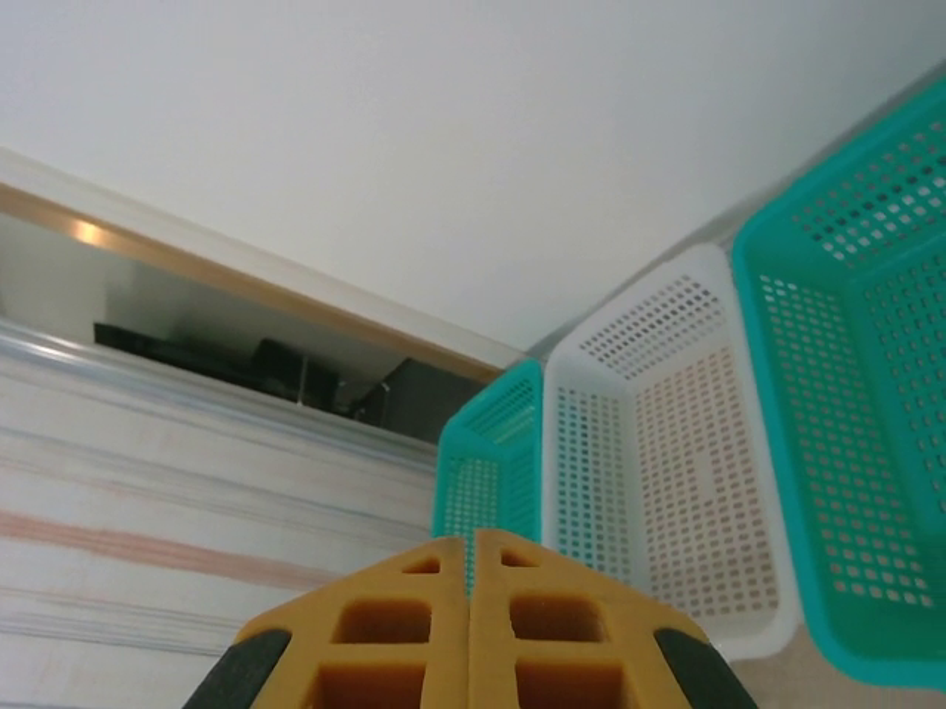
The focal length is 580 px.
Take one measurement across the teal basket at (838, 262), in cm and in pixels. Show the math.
True size ≈ 35.4 cm
Edge pixels: (839, 152), (839, 668)
Size in the image = 668 - 152 = 516 px
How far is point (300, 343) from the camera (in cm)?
381.2
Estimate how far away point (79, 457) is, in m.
0.829
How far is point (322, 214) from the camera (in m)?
0.679
